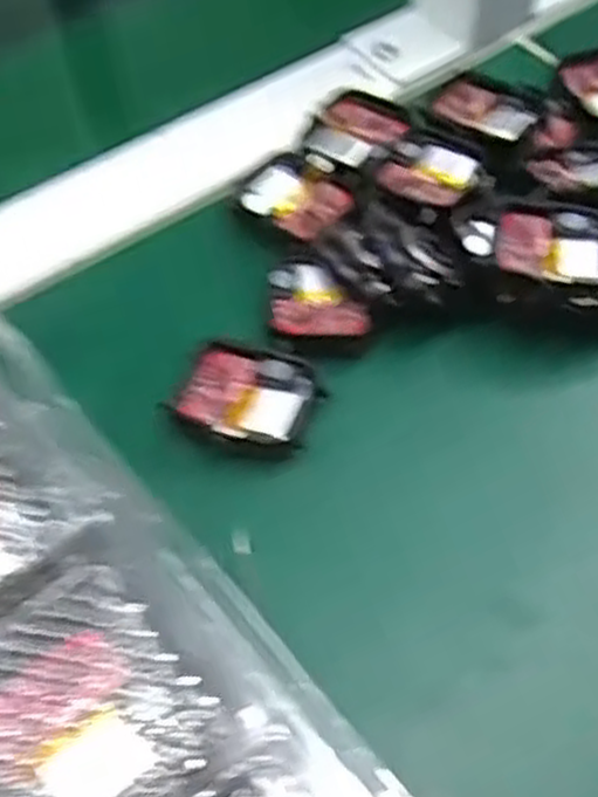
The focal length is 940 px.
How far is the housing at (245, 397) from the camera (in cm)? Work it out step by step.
Edge pixels: (165, 403), (300, 446)
Actual size: about 4.6 cm
Size in pixels = sqrt((300 - 165)^2 + (446 - 403)^2) = 142 px
Depth = focal length * actual size / size in pixels = 940 * 4.6 / 142 = 30.5 cm
